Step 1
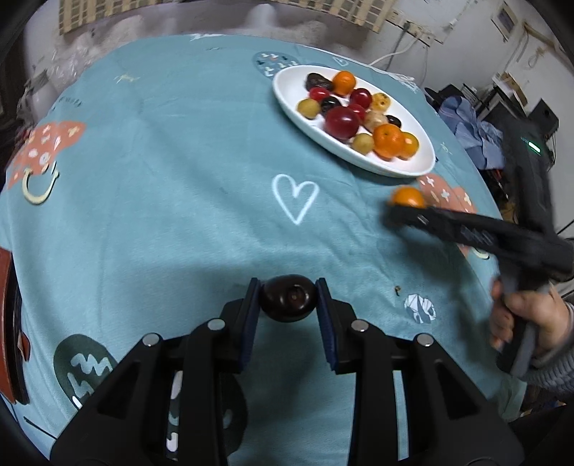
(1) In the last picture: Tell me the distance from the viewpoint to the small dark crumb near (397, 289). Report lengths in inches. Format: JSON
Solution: {"answer_in": 7.0}
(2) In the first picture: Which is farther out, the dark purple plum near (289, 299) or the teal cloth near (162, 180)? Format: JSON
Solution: {"answer": "teal cloth"}
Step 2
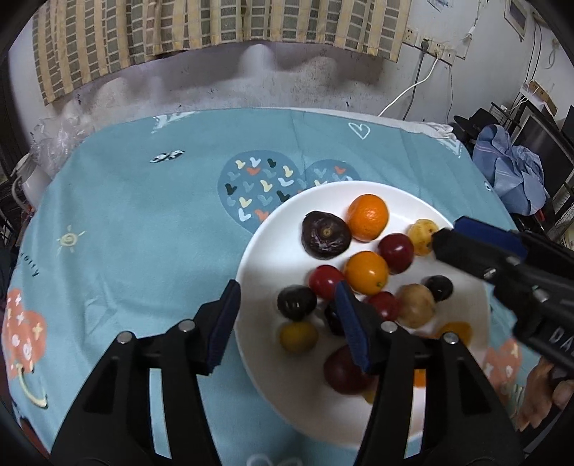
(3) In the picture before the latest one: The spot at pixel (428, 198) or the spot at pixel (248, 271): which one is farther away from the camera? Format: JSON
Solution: {"answer": "spot at pixel (428, 198)"}
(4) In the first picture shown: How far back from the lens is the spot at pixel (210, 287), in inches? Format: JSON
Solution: {"answer_in": 5.6}
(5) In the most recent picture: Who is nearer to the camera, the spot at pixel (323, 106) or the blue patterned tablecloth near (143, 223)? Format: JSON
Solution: {"answer": "blue patterned tablecloth near (143, 223)"}
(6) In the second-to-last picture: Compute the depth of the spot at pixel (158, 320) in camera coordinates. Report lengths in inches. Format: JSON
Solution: {"answer_in": 4.8}
